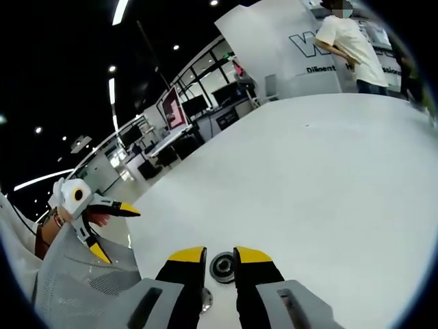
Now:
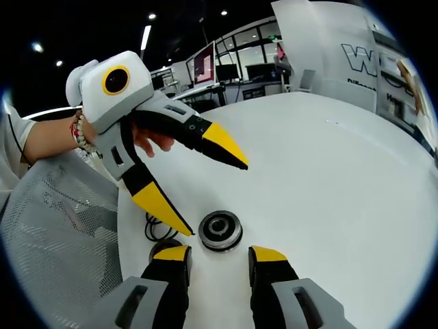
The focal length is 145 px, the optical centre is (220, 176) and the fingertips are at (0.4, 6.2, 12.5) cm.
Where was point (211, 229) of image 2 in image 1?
[218, 269]
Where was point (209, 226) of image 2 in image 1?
[216, 266]
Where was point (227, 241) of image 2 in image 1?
[231, 275]
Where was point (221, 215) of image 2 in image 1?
[224, 256]
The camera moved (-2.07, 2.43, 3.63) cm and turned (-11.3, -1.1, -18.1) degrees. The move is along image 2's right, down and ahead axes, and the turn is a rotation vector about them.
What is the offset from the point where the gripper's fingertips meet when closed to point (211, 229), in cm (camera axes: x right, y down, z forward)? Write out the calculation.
In image 1: (218, 269)
Lens distortion: too large to triangulate
Depth by eye ≈ 13.1 cm
Right of the camera ≈ -0.9 cm
Down from the camera ≈ 5.1 cm
From the fingertips = (right, down, depth) - fingertips = (-0.9, 5.1, 13.1) - (0.4, 6.2, 12.5) = (-1.3, -1.1, 0.6) cm
If I closed now, would that point be between the fingertips? maybe
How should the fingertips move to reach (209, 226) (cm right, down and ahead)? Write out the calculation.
In image 1: (216, 266)
Lens distortion: too large to triangulate
Depth by eye ≈ 13.5 cm
Right of the camera ≈ -1.1 cm
Down from the camera ≈ 4.9 cm
From the fingertips = (right, down, depth) - fingertips = (-1.1, 4.9, 13.5) - (0.4, 6.2, 12.5) = (-1.5, -1.3, 1.0) cm
If I closed now, would that point be between the fingertips? maybe
